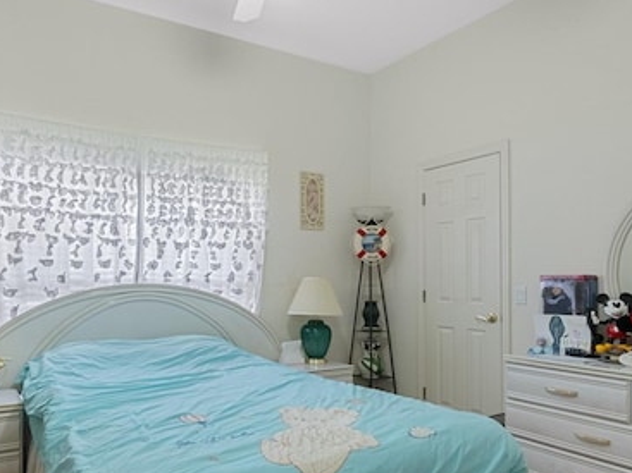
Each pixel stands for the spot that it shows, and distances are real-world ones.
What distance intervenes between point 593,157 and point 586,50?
0.63m

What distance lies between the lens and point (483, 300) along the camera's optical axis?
3.68 meters

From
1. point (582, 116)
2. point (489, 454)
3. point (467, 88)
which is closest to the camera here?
point (489, 454)

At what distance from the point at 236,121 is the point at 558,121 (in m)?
2.12

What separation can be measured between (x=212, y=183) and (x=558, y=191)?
2257 millimetres

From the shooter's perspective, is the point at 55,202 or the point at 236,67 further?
the point at 236,67

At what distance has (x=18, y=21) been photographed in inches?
110

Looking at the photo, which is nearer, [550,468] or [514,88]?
[550,468]

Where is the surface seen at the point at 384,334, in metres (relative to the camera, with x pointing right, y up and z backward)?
(0.57, -0.88, -4.33)

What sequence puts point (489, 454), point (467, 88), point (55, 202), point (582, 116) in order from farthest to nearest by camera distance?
1. point (467, 88)
2. point (582, 116)
3. point (55, 202)
4. point (489, 454)

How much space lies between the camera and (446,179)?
3988 millimetres

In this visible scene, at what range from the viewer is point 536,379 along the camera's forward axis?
9.71ft

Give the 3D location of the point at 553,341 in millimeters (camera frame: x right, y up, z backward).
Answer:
(1373, -645, -3130)

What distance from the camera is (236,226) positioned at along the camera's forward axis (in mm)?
3632

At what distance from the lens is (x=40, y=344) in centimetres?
260

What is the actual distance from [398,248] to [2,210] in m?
3.08

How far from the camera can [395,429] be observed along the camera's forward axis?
5.78ft

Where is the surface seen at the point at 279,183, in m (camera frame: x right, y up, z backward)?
(-0.32, 0.42, -3.96)

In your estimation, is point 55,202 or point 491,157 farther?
point 491,157

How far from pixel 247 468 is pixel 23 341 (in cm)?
198

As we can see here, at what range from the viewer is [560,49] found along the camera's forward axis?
3.42 m

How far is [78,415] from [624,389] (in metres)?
2.58

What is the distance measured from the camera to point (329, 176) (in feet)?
14.1
